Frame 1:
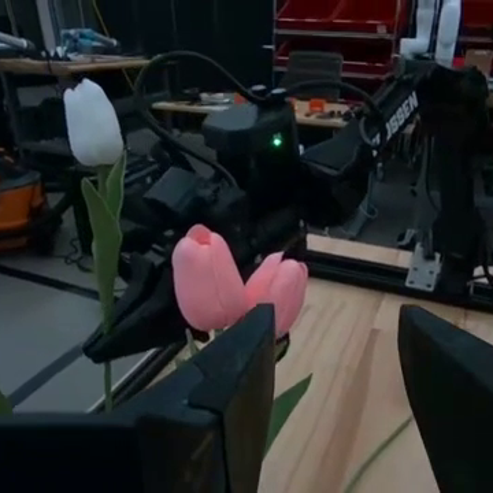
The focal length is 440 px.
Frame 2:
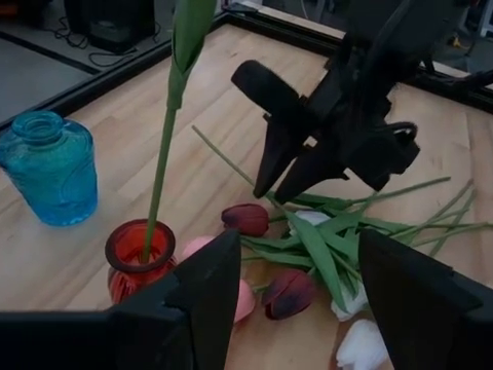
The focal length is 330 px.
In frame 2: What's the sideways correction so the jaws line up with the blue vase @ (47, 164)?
Left 18.9 centimetres
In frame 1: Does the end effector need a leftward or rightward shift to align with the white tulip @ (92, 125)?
Left
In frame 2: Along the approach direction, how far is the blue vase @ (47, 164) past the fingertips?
15.5 centimetres
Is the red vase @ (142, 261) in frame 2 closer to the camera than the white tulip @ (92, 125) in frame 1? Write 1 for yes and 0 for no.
1
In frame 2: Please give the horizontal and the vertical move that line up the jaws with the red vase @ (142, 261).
Left 8.7 centimetres, down 5.2 centimetres
